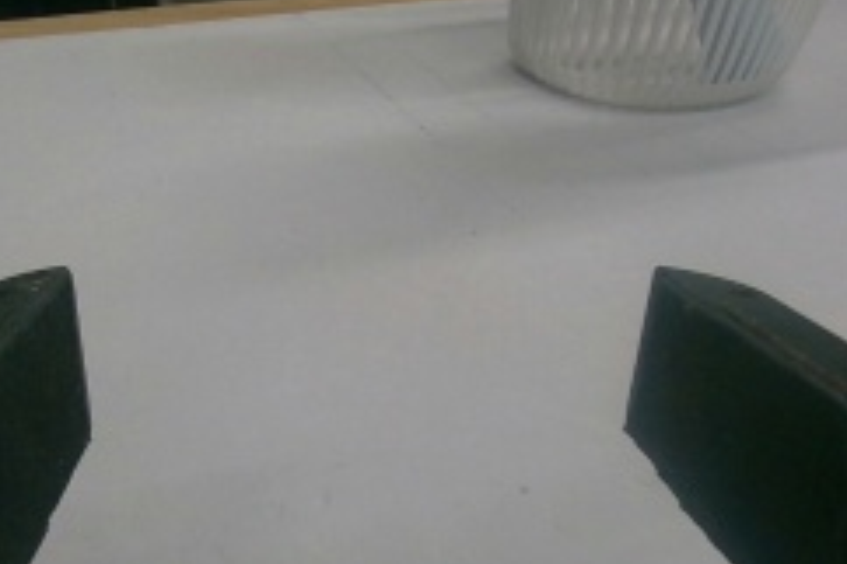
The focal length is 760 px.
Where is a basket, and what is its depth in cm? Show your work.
Location: (677, 26)
Opposite edges: (509, 26), (810, 26)
Size in pixels = 810 - 509 = 301 px
Physical size ≈ 11.9 cm
Depth = focal length · physical size / size in pixels = 760 · 11.9 / 301 = 30.0 cm
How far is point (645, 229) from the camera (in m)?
0.244
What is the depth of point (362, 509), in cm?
15.7
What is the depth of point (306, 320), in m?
0.203
